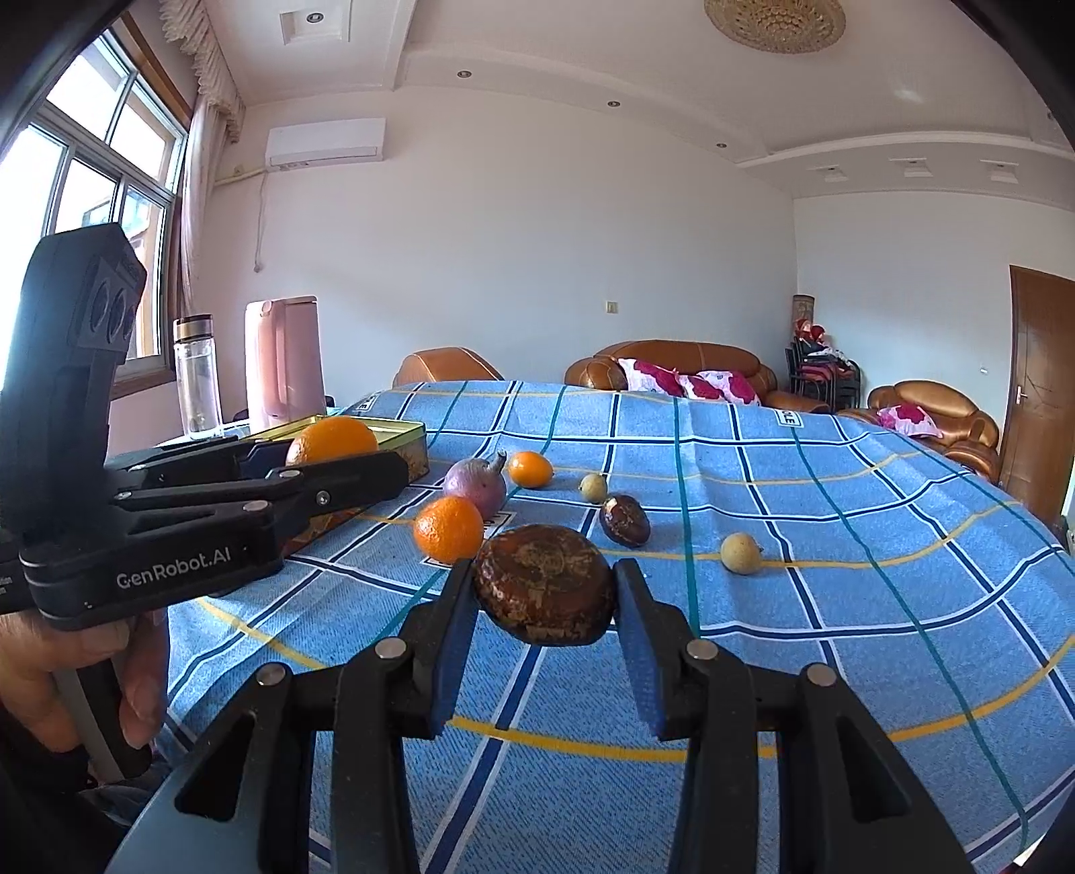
### Taking depth into account, what's the distance between the mottled brown fruit seen at <543, 581> and the pink jug seen at <285, 386>? Reply in plain English.
About 56.9 centimeters apart.

### What's the grasp width for the mottled brown fruit seen at <543, 581>? Reply in plain English.
It's about 3.7 centimeters across.

